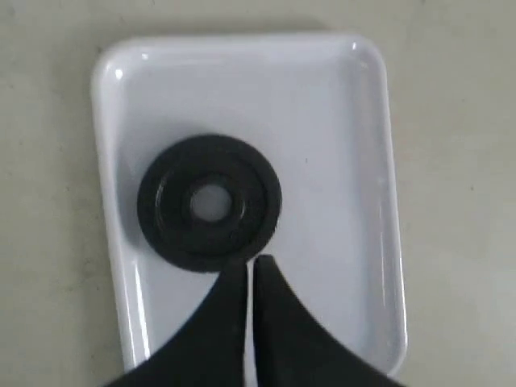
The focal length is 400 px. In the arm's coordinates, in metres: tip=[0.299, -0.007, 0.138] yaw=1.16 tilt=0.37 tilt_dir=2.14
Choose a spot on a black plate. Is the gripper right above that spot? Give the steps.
Black plate: pixel (208, 202)
Where the gripper would land: (206, 213)
Offset right in the picture ≈ 0.001 m
Offset up in the picture ≈ 0.007 m
Picture right, in the arm's axes = (cos(yaw), sin(yaw)) = (cos(1.16), sin(1.16)) = (0.399, 0.917)
Picture up, in the arm's axes = (-sin(yaw), cos(yaw)) = (-0.917, 0.399)
Move = offset right × picture right + offset up × picture up = 0.001 × (0.399, 0.917) + 0.007 × (-0.917, 0.399) = (-0.006, 0.004) m
New position = tip + move = (0.299, -0.007) + (-0.006, 0.004) = (0.293, -0.003) m
Length of the move = √((-0.006)² + 0.004²) = 0.007 m
Lined up (within 0.02 m)? 0.007 < 0.02, so yes
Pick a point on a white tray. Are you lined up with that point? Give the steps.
White tray: pixel (339, 161)
Where the gripper would land: (206, 213)
Offset right in the picture ≈ 0.093 m
Offset up in the picture ≈ 0.035 m
Picture right, in the arm's axes = (cos(yaw), sin(yaw)) = (cos(1.16), sin(1.16)) = (0.399, 0.917)
Picture up, in the arm's axes = (-sin(yaw), cos(yaw)) = (-0.917, 0.399)
Move = offset right × picture right + offset up × picture up = 0.093 × (0.399, 0.917) + 0.035 × (-0.917, 0.399) = (0.005, 0.099) m
New position = tip + move = (0.299, -0.007) + (0.005, 0.099) = (0.304, 0.092) m
Length of the move = √(0.005² + 0.099²) = 0.099 m
Lined up (within 0.02 m)? 0.099 ≥ 0.02, so no
